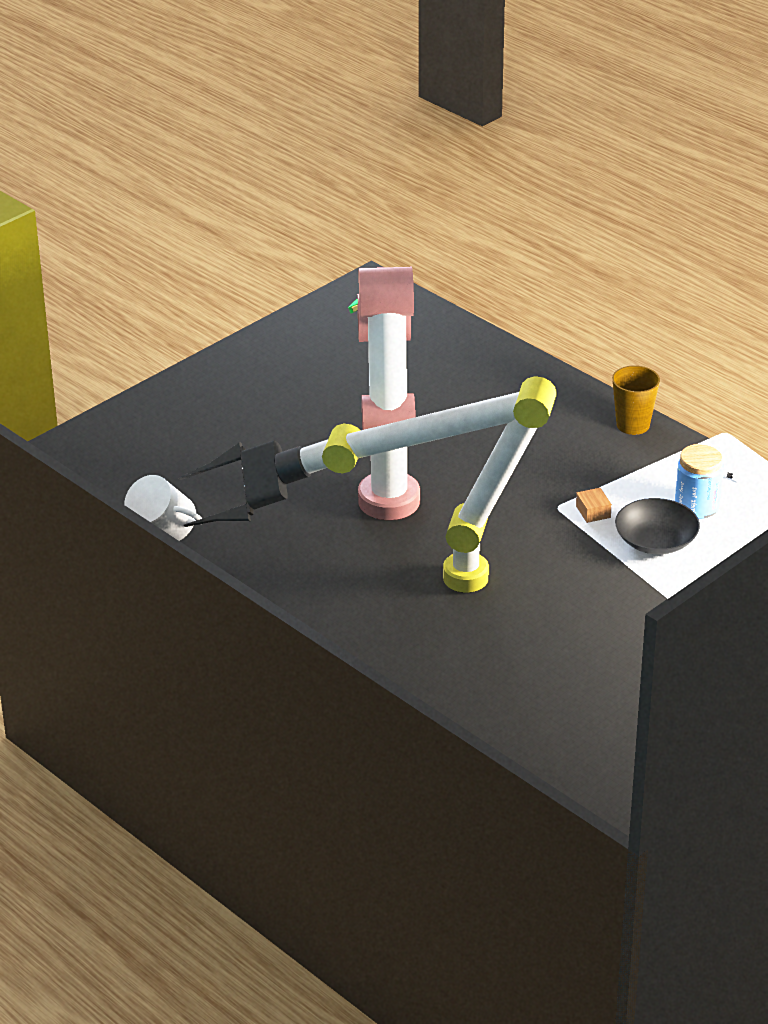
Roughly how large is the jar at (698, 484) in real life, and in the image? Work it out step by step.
True size ≈ 12.2 cm
Edges: (696, 514), (702, 444)
Apparent size = √((702 − 696)² + (514 − 444)²) = 70 px
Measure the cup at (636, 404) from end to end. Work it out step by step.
True size ≈ 12.5 cm
Edges: (636, 366), (636, 434)
Apparent size = 434 − 366 = 68 px
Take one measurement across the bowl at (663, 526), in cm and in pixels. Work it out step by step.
True size ≈ 14.2 cm
Edges: (616, 526), (699, 526)
Apparent size = 699 − 616 = 83 px
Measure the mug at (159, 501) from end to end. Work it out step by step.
True size ≈ 11.4 cm
Edges: (133, 484), (189, 521)
Apparent size = √((189 − 133)² + (521 − 484)²) = 67 px
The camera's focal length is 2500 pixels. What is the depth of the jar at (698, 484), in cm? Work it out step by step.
Depth = focal length × true size / apparent size = 2500 × 12.2 / 70 = 435.7 cm
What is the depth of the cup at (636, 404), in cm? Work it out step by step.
Depth = focal length × true size / apparent size = 2500 × 12.5 / 68 = 459.6 cm
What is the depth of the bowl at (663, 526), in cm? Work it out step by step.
Depth = focal length × true size / apparent size = 2500 × 14.2 / 83 = 427.7 cm
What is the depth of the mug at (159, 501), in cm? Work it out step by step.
Depth = focal length × true size / apparent size = 2500 × 11.4 / 67 = 425.4 cm
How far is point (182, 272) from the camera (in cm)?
627.9
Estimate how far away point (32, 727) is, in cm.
480.4
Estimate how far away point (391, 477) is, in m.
4.347
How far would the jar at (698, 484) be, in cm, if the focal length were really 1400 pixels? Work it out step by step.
Depth = focal length × true size / apparent size = 1400 × 12.2 / 70 = 244.0 cm
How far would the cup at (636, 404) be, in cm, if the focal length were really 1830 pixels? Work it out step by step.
Depth = focal length × true size / apparent size = 1830 × 12.5 / 68 = 336.4 cm
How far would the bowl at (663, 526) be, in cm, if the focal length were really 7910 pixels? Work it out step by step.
Depth = focal length × true size / apparent size = 7910 × 14.2 / 83 = 1353.3 cm
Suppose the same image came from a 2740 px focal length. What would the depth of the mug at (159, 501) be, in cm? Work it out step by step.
Depth = focal length × true size / apparent size = 2740 × 11.4 / 67 = 466.2 cm
